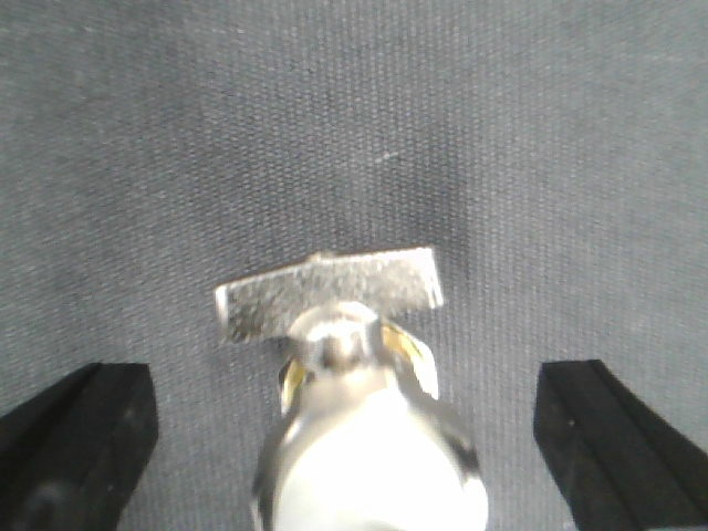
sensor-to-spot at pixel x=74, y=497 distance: 78 mm
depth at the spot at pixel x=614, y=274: 153 mm
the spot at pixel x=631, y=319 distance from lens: 158 mm
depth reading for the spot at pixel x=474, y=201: 145 mm
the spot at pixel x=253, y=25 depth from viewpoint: 136 mm
